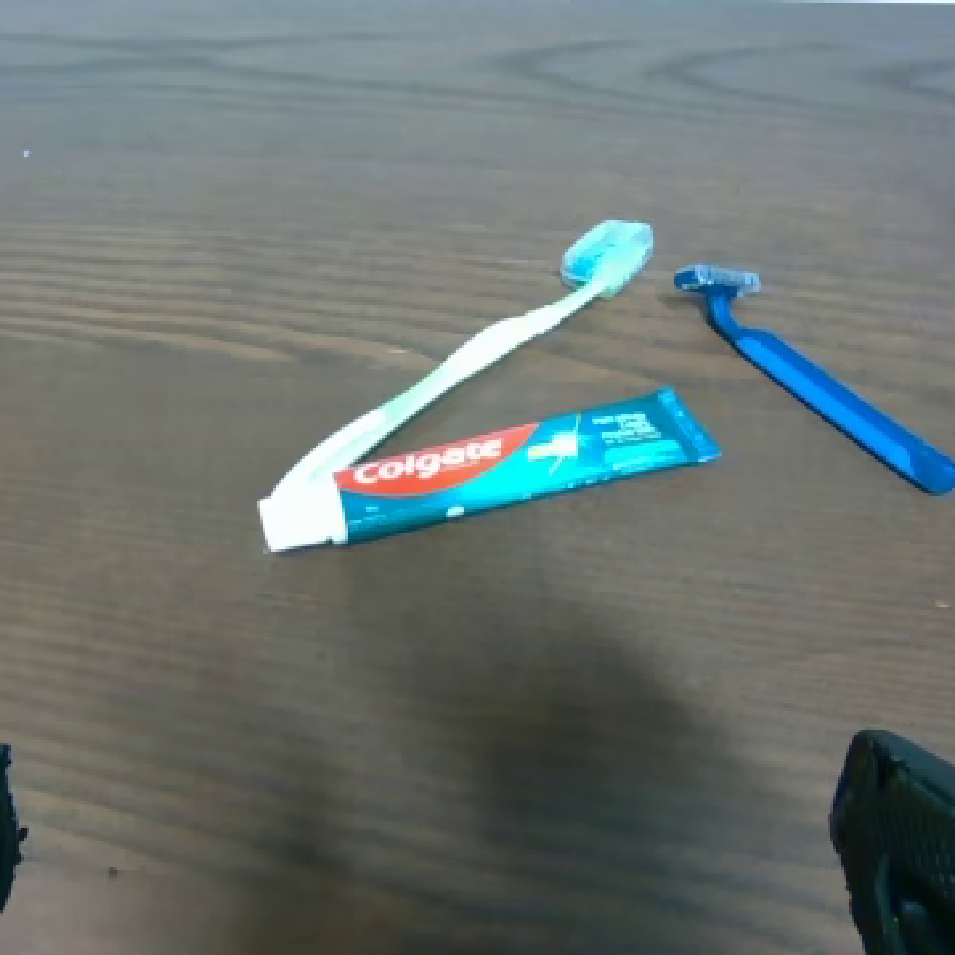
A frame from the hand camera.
1. Is my hand nearer to the toothpaste at x=404, y=492 or to the blue razor at x=714, y=282?
A: the blue razor B: the toothpaste
B: the toothpaste
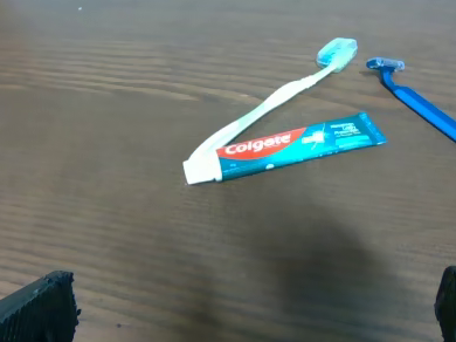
2. Is my hand nearer to the blue razor at x=387, y=66 or to the toothpaste at x=324, y=138?
A: the blue razor B: the toothpaste
B: the toothpaste
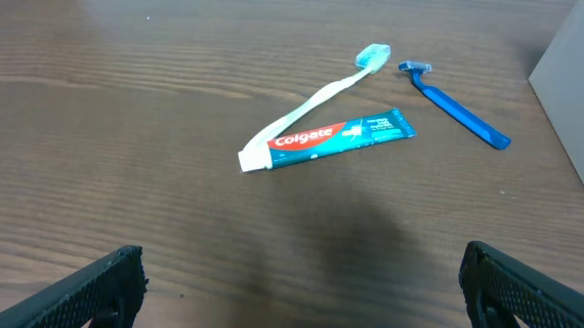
3. Is my hand nearer to the blue disposable razor at x=417, y=68 or to the toothpaste at x=378, y=128?
A: the toothpaste B: the blue disposable razor
A: the toothpaste
